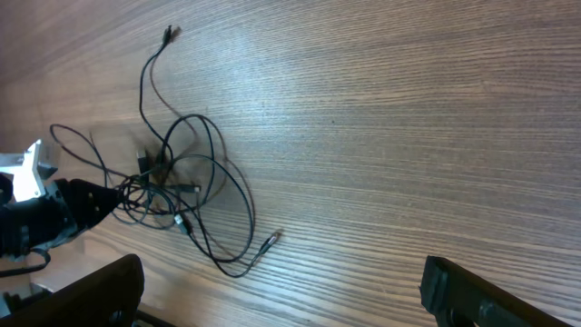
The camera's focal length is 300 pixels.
Is it pixel (x=558, y=184) or pixel (x=101, y=156) that's closer to the camera? Answer: pixel (x=558, y=184)
Need the closer of pixel (x=162, y=145) and pixel (x=469, y=23) to the camera. Answer: pixel (x=469, y=23)
From the camera, how far is pixel (x=165, y=303)? Measure in mm. No need to be exact. Leave out the unit. Answer: 507
distance camera pixel (x=249, y=63)
Measure in mm. No need to be exact. Leave out the unit. Answer: 338
